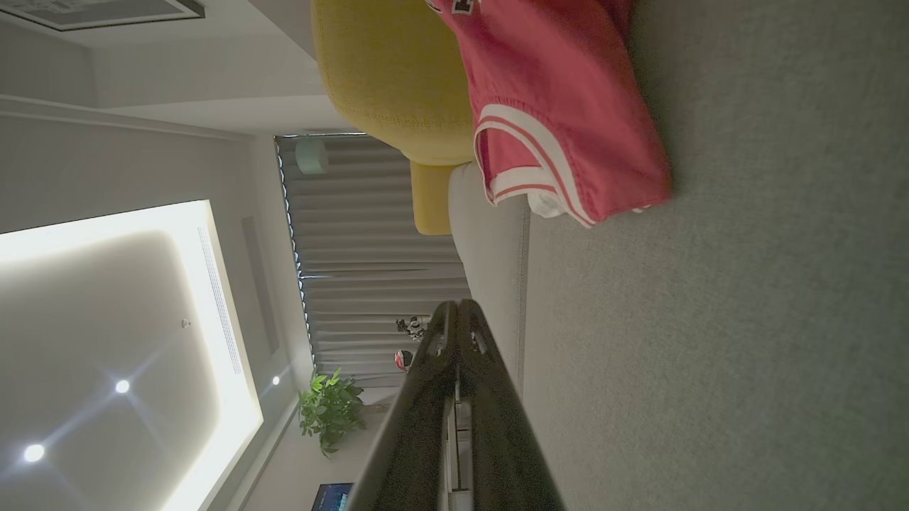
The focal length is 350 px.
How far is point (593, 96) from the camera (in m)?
0.174
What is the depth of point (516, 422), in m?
0.066
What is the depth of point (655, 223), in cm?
17.8
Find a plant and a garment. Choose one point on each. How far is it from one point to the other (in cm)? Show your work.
Plant: at (329, 407), depth ~ 345.4 cm
Garment: at (566, 140), depth ~ 19.5 cm
Gap in the image plane ~ 184.8 cm
Depth gap = 345.4 - 19.5 = 325.9 cm
Distance = sqrt(gap in the image plane**2 + depth gap**2) = sqrt(184.8**2 + 325.9**2) = 374.6 cm
